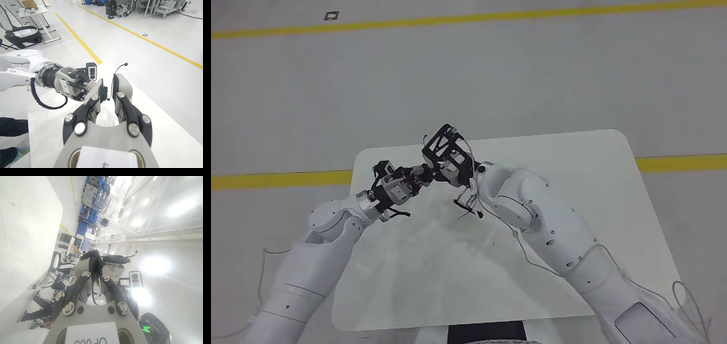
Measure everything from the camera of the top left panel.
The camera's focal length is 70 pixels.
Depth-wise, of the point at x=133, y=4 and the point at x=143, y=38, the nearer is the point at x=143, y=38.
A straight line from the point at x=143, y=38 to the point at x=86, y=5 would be 4.55 m long.
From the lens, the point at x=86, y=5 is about 4.22 m away.
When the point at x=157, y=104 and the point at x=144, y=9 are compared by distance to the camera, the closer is the point at x=157, y=104.
